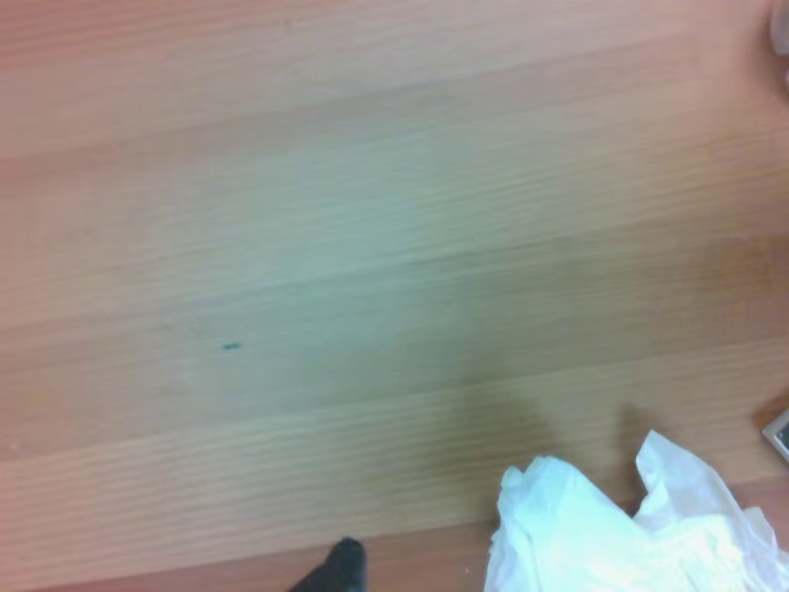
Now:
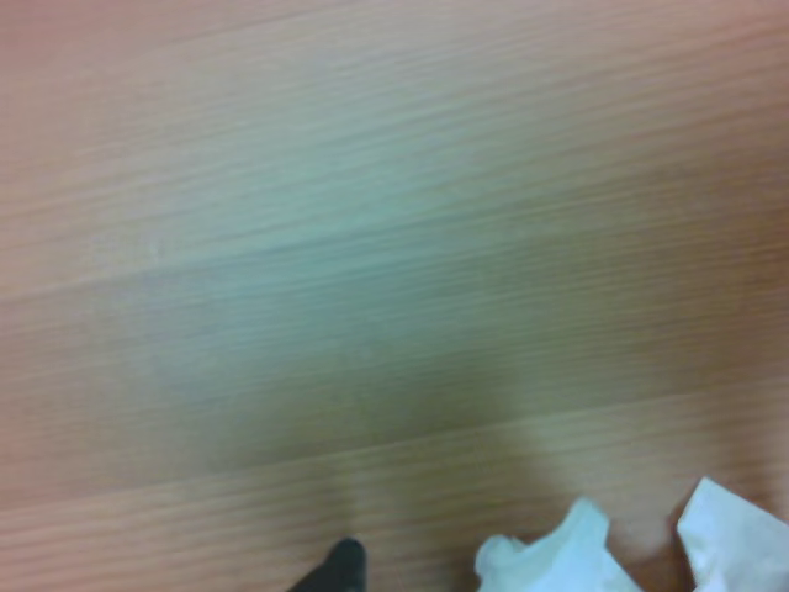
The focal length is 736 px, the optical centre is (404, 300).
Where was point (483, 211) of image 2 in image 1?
[530, 267]
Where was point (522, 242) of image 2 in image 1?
[553, 286]
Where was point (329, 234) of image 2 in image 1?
[436, 278]
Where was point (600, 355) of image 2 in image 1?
[600, 354]
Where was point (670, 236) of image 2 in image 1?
[642, 284]
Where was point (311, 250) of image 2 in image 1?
[425, 288]
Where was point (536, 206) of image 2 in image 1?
[562, 265]
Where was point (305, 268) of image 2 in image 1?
[421, 298]
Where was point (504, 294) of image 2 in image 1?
[542, 316]
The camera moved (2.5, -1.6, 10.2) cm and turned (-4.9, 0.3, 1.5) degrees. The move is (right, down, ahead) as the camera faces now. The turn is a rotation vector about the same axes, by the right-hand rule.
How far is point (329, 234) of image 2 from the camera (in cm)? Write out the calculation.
In image 1: (436, 278)
Lens distortion: small
Without the rotation = (436, 278) rotated by (4.9, -0.3, -1.5) degrees = (431, 214)
Disparity in x = 431 - 329 = 102 px
Pixels from centre = 431 - 404 = 27 px
Depth = (focal length * move right - pixels from centre * move ahead) / disparity = (736 * 2.5 - 27 * 10.2) / 102 = (1840 - 275.4) / 102 = 1564.6 / 102 = 15.3 cm
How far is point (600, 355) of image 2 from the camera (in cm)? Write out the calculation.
In image 1: (600, 354)
Lens distortion: small
Without the rotation = (600, 354) rotated by (4.9, -0.3, -1.5) degrees = (596, 286)
Disparity in y = 286 - 355 = -69 px
Pixels from centre = 286 - 300 = -14 px
Depth = (focal length * move down - pixels from centre * move ahead) / disparity = (736 * (-1.6) - (-14) * 10.2) / (-69) = (-1177.6 - (-142.8)) / (-69) = -1034.8 / (-69) = 15.0 cm
